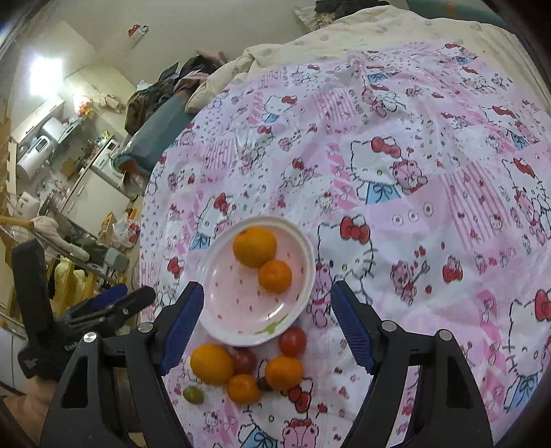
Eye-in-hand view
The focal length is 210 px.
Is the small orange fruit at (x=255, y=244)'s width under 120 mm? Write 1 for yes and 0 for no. 1
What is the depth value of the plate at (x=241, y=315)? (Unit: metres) Roughly 0.288 m.
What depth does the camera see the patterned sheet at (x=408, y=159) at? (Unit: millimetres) Around 250 mm.
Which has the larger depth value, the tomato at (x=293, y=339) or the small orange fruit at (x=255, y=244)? It would be the small orange fruit.
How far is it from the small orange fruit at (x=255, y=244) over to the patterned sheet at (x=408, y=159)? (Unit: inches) It comes to 10.1 in.
